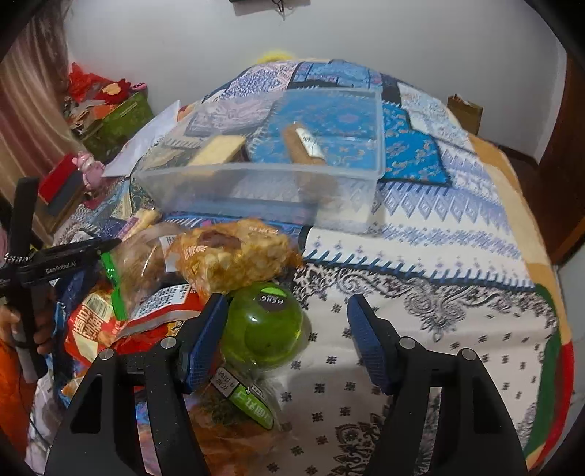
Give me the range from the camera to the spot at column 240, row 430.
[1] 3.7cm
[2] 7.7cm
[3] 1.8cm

2

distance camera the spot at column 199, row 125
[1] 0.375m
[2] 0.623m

1

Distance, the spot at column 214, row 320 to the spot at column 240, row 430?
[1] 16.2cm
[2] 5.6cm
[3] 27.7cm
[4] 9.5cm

2

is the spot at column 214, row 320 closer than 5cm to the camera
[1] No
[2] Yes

1

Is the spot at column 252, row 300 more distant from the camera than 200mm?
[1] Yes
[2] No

2

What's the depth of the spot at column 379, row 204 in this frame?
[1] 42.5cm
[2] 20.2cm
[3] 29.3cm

2

